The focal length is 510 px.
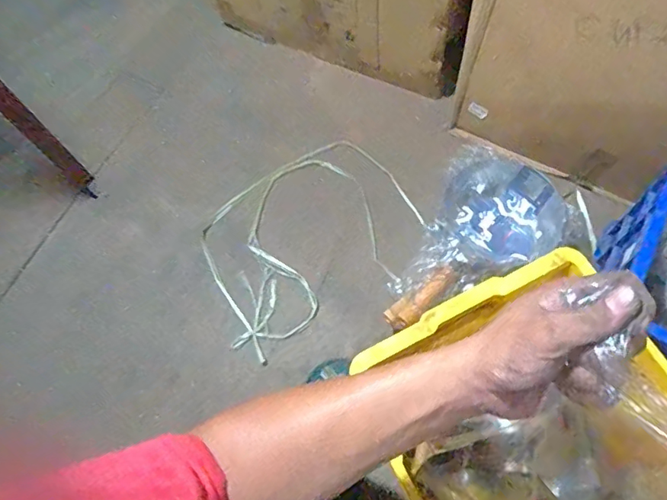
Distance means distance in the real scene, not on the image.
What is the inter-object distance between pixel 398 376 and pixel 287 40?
43.29 inches

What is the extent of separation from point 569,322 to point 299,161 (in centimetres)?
92.5

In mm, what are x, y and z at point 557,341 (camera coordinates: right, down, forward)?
(138, 56, 308)

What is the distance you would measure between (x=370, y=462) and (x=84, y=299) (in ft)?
3.002

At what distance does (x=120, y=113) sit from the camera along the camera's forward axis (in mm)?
1284

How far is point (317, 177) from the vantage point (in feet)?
3.768

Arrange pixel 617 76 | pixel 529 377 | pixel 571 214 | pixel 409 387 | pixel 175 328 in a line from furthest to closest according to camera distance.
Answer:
pixel 175 328, pixel 571 214, pixel 617 76, pixel 409 387, pixel 529 377

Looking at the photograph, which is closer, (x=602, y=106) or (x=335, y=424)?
(x=335, y=424)

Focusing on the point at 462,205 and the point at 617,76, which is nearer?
the point at 617,76

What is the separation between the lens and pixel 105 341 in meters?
1.061

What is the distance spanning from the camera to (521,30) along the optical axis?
0.893 meters

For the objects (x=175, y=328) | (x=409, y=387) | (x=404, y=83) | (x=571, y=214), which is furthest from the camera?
(x=404, y=83)

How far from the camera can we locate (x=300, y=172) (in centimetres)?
115.4

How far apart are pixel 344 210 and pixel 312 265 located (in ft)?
0.456

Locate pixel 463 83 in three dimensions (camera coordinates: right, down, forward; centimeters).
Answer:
(27.0, -34.7, 105.4)

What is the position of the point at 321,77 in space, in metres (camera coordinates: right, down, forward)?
(-0.029, -0.430, 1.277)

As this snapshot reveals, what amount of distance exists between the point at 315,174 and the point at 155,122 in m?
0.470

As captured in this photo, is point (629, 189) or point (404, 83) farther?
point (404, 83)

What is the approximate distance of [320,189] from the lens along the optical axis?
1.129 m

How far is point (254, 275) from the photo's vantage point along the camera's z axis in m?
1.057

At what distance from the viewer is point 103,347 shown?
3.463ft

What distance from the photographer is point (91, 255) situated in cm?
116.3

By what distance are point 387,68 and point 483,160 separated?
376 millimetres
